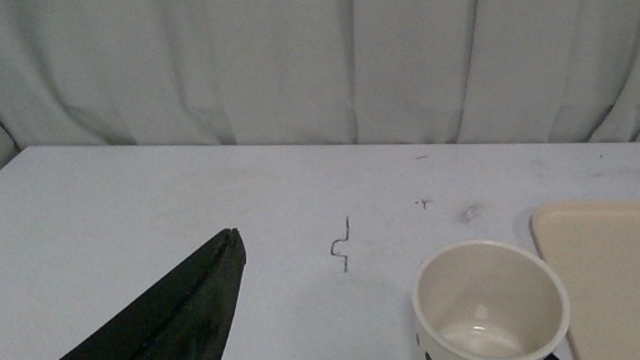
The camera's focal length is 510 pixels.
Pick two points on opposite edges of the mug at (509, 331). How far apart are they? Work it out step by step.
True size ≈ 8.4 cm
Edge pixels: (415, 331), (566, 331)
Apparent size = 566 − 415 = 151 px
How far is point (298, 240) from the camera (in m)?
0.46
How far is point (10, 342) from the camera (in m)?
0.37
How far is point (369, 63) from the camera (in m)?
0.51
